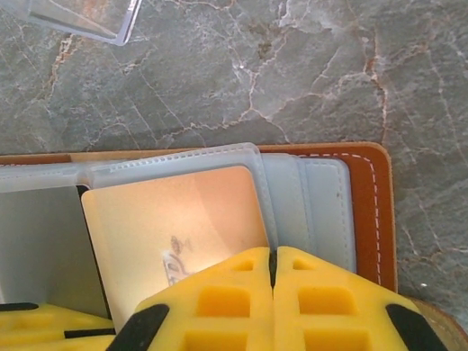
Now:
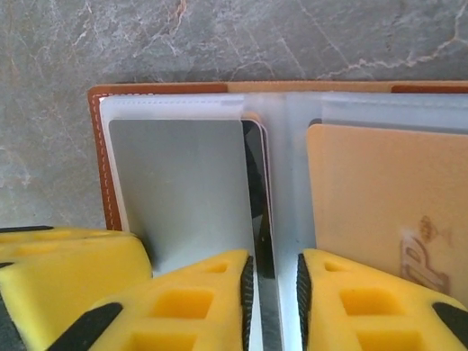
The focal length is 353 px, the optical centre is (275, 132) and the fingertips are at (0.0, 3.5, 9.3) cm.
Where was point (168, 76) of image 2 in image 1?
[47, 135]
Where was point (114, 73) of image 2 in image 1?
out of view
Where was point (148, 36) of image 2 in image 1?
[26, 100]
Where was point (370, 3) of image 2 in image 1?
[193, 81]
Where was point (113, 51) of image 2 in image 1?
out of view
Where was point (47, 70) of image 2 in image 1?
out of view
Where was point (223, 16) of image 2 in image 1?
[88, 86]
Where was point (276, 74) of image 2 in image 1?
[133, 133]
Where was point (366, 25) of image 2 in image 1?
[192, 97]
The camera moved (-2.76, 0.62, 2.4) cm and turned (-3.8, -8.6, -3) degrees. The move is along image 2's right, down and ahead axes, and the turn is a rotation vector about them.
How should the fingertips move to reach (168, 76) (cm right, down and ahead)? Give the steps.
Match in image 1: (47, 135)
Lens distortion: small
Corrected for the turn = (47, 135) rotated by (3.8, 8.6, 3) degrees = (116, 102)
Parallax in x = 116 − 168 = -52 px
Pixels from centre = 116 − 275 = -159 px
Depth = (focal length × move right − pixels from centre × move ahead) ÷ parallax = (353 × (-2.76) − (-159) × 2.4) ÷ (-52) = (-974.28 − (-381.6)) ÷ (-52) = -592.68 ÷ (-52) = 11.4 cm
Right of the camera = (x − centre x) × depth ÷ focal length = (168 − 275) × 11.4 ÷ 353 = -3.5 cm
Down from the camera = (y − centre y) × depth ÷ focal length = (76 − 132) × 11.4 ÷ 353 = -1.8 cm
From the fingertips = (right, down, depth) − fingertips = (-3.5, -1.8, 11.4) − (0.0, 3.5, 9.3) = (-3.5, -5.3, 2.1) cm
Between the fingers? no
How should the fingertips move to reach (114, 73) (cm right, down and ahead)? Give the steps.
Match in image 1: out of view, so can't triangulate
Estimated depth ≈ 12.0 cm
Right of the camera = (x − centre x) × depth ÷ focal length = (114 − 275) × 12.0 ÷ 353 = -5.5 cm
Down from the camera = (y − centre y) × depth ÷ focal length = (73 − 132) × 12.0 ÷ 353 = -2.0 cm
From the fingertips = (right, down, depth) − fingertips = (-5.5, -2.0, 12.0) − (0.0, 3.5, 9.3) = (-5.5, -5.5, 2.7) cm
Between the fingers? no
